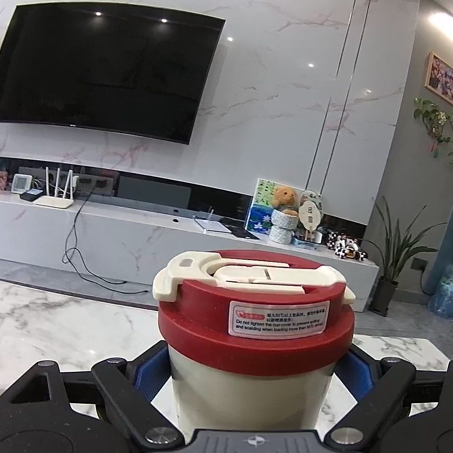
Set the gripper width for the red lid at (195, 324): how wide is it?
Around 25 mm, I'd say.
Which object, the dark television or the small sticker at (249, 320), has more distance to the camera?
Looks like the dark television.
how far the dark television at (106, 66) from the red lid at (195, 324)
My estimate is 1664 mm.
